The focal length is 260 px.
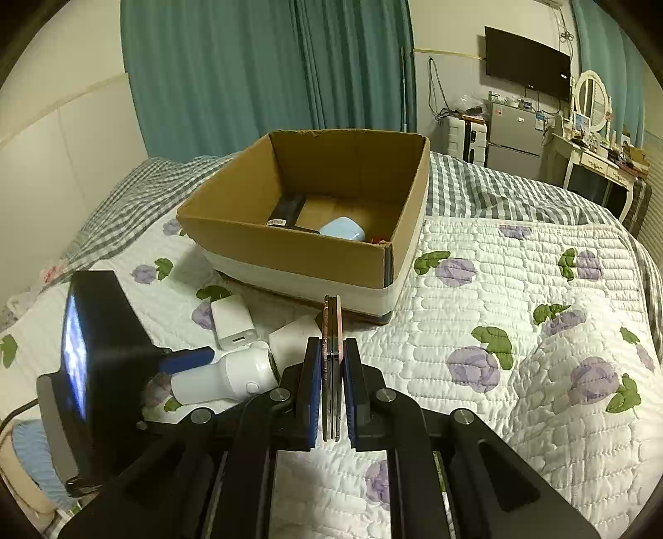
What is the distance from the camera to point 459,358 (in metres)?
0.189

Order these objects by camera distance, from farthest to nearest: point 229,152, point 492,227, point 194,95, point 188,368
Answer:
1. point 229,152
2. point 194,95
3. point 492,227
4. point 188,368

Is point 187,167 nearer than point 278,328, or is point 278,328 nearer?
point 278,328

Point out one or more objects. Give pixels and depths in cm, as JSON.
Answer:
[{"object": "cardboard box", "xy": [290, 248], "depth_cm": 18.8}, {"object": "bed", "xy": [518, 332], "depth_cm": 19.4}]

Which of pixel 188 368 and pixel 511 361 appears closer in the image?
pixel 511 361

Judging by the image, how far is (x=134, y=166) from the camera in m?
0.732

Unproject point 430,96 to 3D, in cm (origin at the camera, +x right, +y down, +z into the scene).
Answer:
(77.8, -143.1, 153.0)

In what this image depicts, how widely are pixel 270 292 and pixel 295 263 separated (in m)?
0.098

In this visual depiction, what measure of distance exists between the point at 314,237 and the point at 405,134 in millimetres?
188

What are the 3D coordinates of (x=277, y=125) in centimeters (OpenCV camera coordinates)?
(-39.9, -112.0, 159.6)

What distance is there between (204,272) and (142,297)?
9.6cm

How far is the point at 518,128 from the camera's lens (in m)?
1.109

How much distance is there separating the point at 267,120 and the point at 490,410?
1.885 m

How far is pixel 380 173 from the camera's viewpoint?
12.08 inches

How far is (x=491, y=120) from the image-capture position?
1.165 meters

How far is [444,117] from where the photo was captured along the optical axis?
56.74 inches

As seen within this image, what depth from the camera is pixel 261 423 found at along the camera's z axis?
0.201ft

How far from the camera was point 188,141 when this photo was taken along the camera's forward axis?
1017mm
